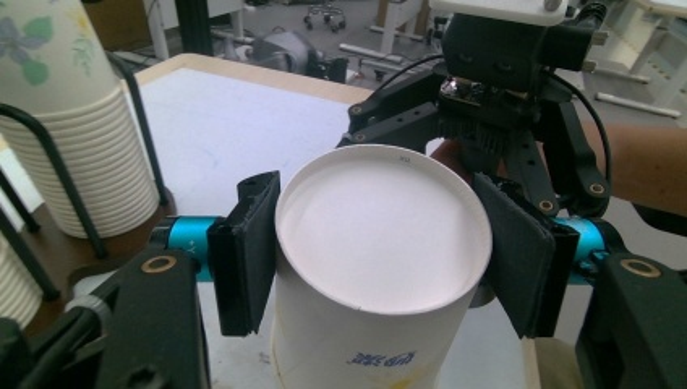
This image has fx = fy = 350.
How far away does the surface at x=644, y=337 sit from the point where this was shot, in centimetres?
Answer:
5.1 cm
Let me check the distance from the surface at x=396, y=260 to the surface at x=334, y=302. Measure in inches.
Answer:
0.8 in
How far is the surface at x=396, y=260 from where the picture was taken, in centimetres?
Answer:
8.4 cm
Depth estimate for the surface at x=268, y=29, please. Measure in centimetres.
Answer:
289.0 cm
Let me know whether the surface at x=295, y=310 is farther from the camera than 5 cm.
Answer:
Yep
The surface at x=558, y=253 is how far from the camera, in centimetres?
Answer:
7.1 cm
